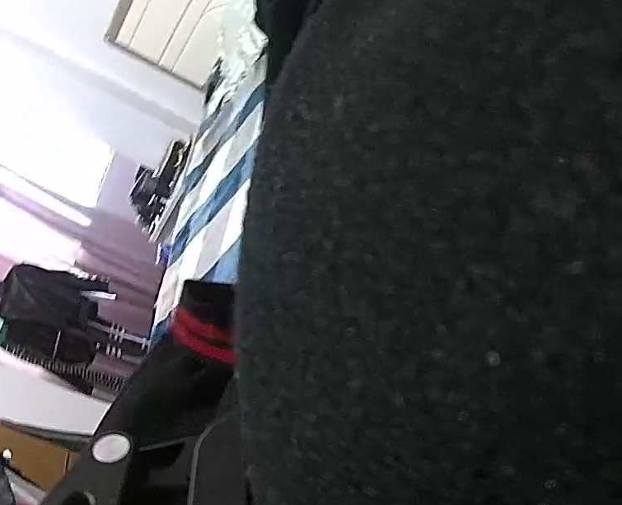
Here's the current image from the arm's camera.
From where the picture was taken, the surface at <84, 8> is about 1.85 metres away.
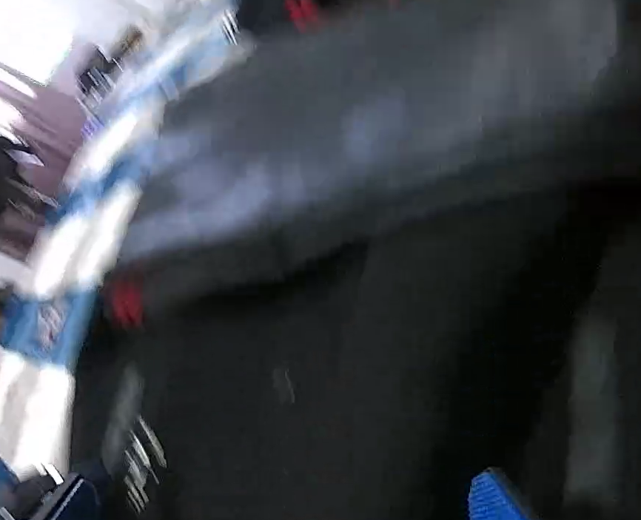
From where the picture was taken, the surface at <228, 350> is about 0.25 metres away.
